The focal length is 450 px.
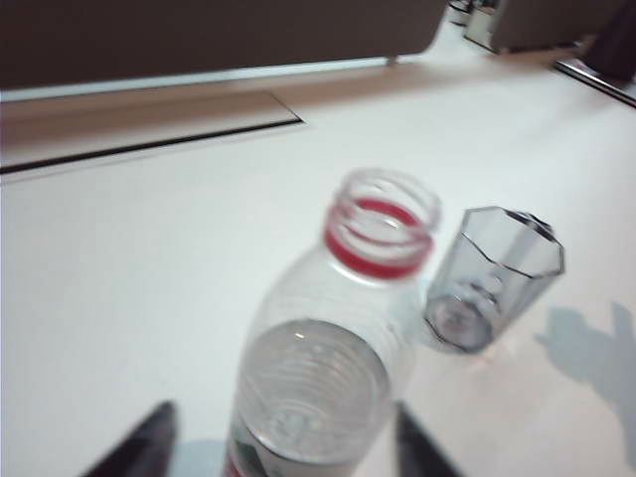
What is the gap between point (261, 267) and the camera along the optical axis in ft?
1.328

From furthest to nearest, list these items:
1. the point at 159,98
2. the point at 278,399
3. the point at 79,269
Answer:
the point at 159,98, the point at 79,269, the point at 278,399

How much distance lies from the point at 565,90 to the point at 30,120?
3.343 ft

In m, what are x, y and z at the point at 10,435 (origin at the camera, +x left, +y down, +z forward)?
(0.184, 0.114, 0.261)

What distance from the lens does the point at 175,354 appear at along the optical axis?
1.059 ft

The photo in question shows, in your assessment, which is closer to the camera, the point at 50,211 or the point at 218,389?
the point at 218,389

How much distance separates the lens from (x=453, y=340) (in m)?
0.377

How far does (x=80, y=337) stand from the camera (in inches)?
12.52

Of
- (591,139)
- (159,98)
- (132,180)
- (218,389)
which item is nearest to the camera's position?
(218,389)

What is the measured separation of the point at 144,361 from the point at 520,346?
12.11 inches

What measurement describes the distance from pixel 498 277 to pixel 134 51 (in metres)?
0.495

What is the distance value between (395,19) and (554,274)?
61.4 cm

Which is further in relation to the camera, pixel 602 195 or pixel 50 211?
pixel 602 195

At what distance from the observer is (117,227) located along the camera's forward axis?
406 millimetres

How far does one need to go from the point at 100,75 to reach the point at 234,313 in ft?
1.233

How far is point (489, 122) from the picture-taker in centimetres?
77.6

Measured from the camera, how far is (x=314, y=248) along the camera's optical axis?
43.2 centimetres

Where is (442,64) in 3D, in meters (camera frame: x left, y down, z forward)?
(-0.247, -0.374, 0.964)

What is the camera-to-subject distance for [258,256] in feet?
1.362

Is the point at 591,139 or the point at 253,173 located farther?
the point at 591,139

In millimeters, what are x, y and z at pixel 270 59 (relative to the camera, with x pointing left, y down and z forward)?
(84, -272, 681)

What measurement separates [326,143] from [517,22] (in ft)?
2.495

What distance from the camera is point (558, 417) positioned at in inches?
13.78
